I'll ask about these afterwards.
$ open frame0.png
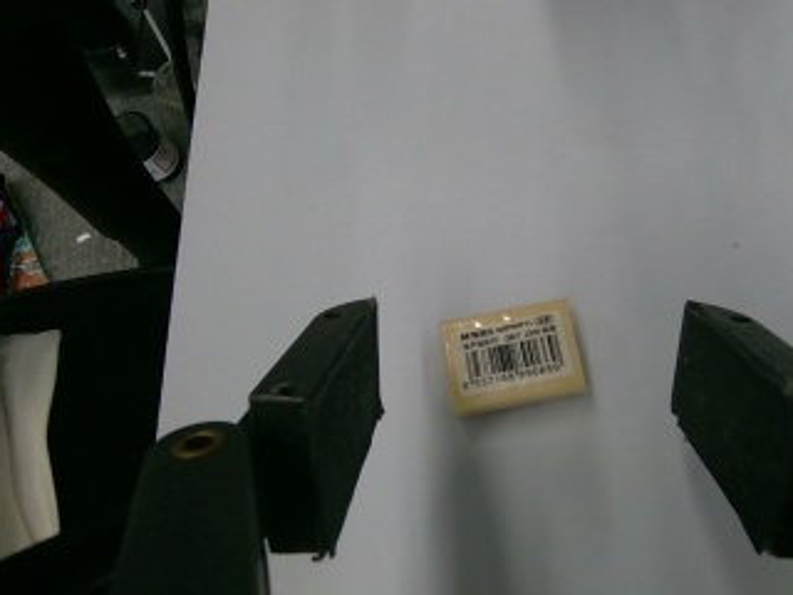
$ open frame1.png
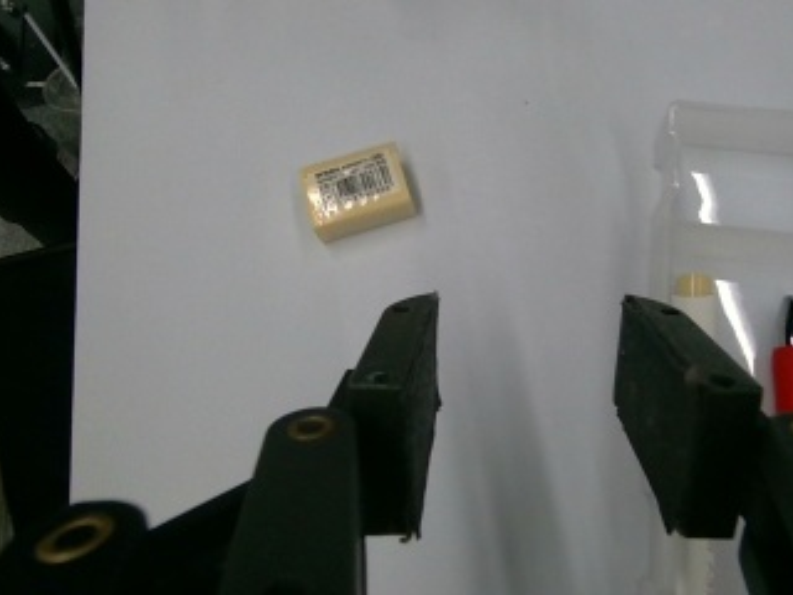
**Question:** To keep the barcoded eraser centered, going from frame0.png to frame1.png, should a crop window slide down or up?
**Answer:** up

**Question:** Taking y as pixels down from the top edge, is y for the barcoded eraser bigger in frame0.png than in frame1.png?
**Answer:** yes

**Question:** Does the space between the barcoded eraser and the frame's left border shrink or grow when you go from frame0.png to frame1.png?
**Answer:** shrink

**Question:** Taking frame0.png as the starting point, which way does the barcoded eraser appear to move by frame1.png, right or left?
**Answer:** left

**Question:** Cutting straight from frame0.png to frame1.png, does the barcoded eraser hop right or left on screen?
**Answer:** left

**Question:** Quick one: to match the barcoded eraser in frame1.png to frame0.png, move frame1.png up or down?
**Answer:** down

